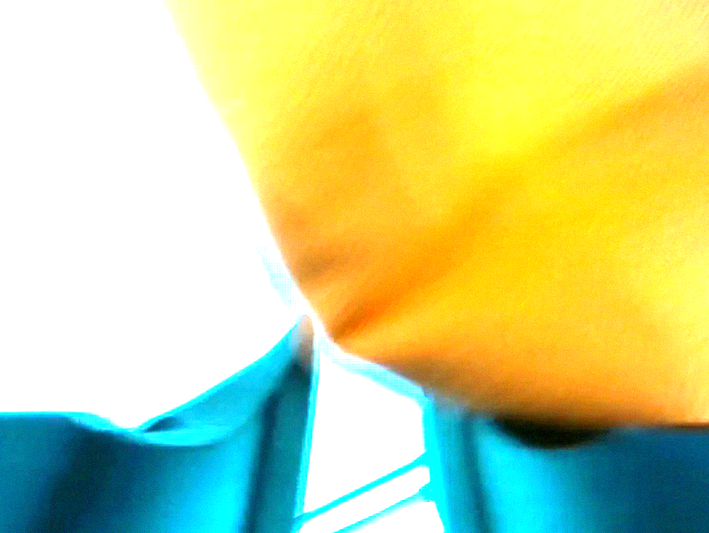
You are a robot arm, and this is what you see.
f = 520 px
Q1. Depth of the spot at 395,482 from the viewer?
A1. The spot at 395,482 sits about 24.4 cm away.

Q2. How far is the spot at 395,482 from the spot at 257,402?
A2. I'd say 18.0 cm.

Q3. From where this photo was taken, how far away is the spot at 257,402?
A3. Looks like 8.6 cm.

